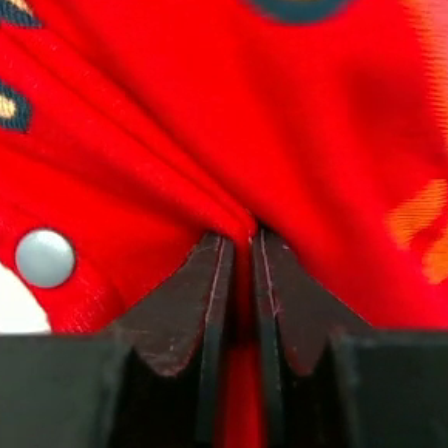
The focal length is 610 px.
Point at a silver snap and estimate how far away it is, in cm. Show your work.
Location: (45, 257)
Opposite edges: (44, 229), (44, 288)
Size in pixels = 288 - 229 = 59 px
Physical size ≈ 1.3 cm
Distance from the camera = focal length * physical size / size in pixels = 610 * 1.3 / 59 = 13.4 cm
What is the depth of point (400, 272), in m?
0.14
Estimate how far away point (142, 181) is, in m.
0.13
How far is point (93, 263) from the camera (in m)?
0.14
